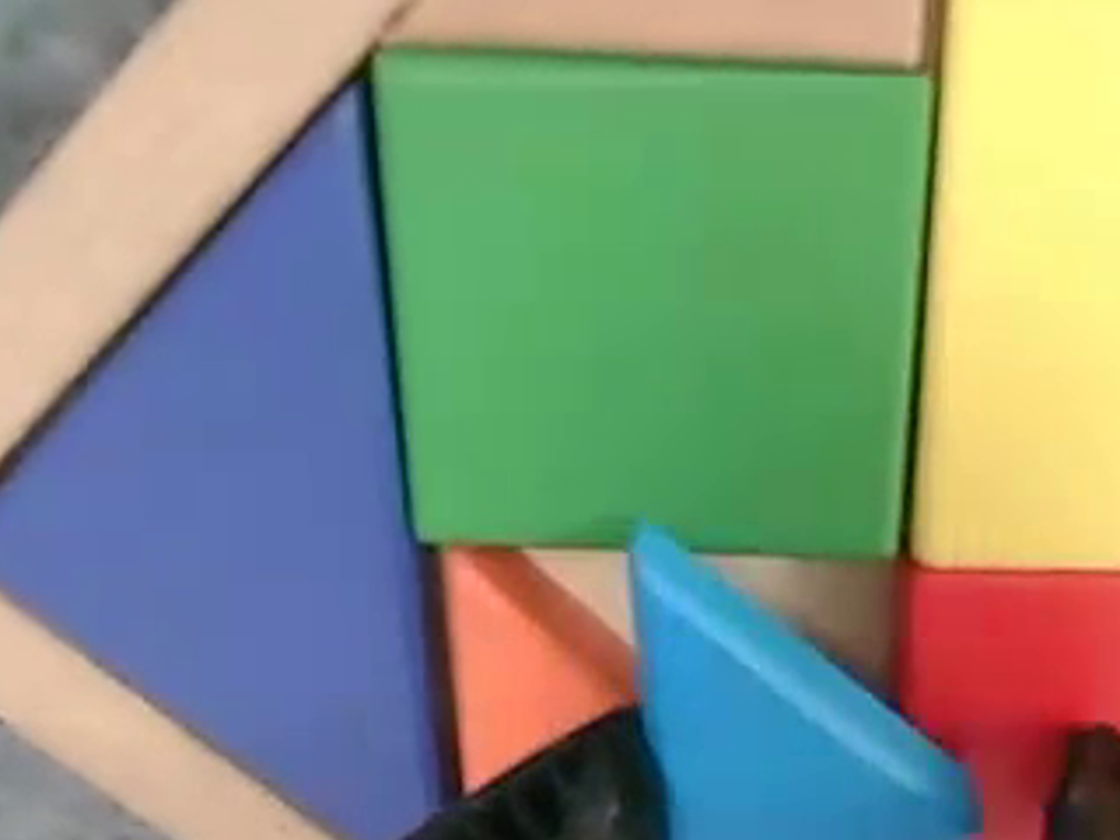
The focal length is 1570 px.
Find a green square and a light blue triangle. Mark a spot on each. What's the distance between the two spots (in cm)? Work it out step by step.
Green square: at (656, 260), depth ≈ 10.6 cm
Light blue triangle: at (817, 806), depth ≈ 11.9 cm
Gap in the image plane ≈ 4.1 cm
Depth gap = 11.9 - 10.6 = 1.3 cm
Straight-line distance = √(gap in the image plane² + depth gap²) = √(4.1² + 1.3²) = 4.3 cm
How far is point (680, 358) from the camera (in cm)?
10.9
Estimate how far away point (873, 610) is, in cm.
12.3
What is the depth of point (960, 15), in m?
0.099
